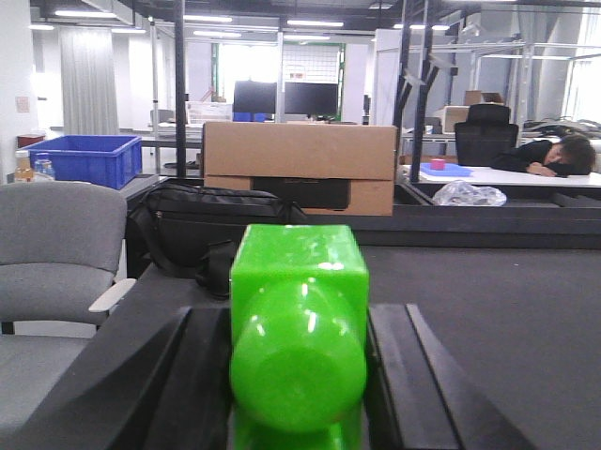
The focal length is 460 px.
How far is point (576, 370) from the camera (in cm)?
60.7
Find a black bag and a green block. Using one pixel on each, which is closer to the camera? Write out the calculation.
Black bag: pixel (191, 225), depth ≈ 92.5 cm
Green block: pixel (299, 277), depth ≈ 9.1 cm
Compare the depths: 9.1 < 92.5
Answer: green block
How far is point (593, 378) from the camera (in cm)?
59.0
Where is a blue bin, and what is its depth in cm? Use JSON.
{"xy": [107, 161], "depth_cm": 156.7}
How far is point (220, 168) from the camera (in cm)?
107.4
